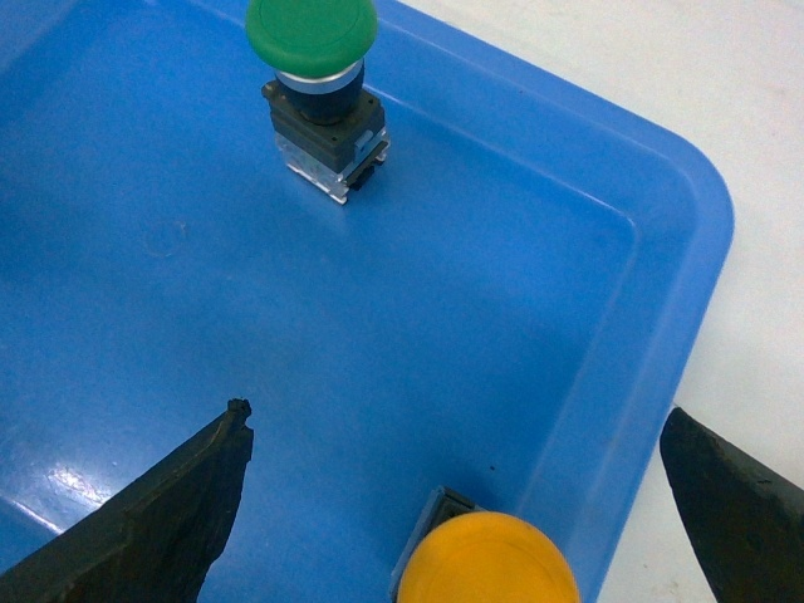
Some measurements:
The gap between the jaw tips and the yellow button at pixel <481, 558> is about 1 in.
